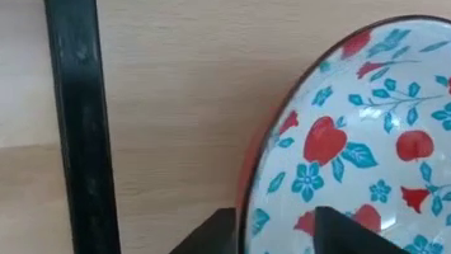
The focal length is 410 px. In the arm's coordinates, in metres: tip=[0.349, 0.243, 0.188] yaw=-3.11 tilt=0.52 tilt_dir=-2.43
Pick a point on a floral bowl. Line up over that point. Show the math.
Floral bowl: pixel (405, 183)
Going straight down, the gripper lands at: (221, 205)
Gap right in the image ≈ 0.065 m
Gap up in the image ≈ 0.007 m
Image right, in the arm's axes = (cos(yaw), sin(yaw)) = (cos(-3.11), sin(-3.11)) = (-1.000, -0.032)
Image up, in the arm's axes = (-sin(yaw), cos(yaw)) = (0.032, -1.000)
Move = gap right × image right + gap up × image up = 0.065 × (-1.000, -0.032) + 0.007 × (0.032, -1.000) = (-0.065, -0.009) m
New position = tip + move = (0.349, 0.243) + (-0.065, -0.009) = (0.284, 0.234) m
Distance to move = √((-0.065)² + (-0.009)²) = 0.066 m
Lined up to begin with (within 0.02 m)? 0.066 ≥ 0.02, so no
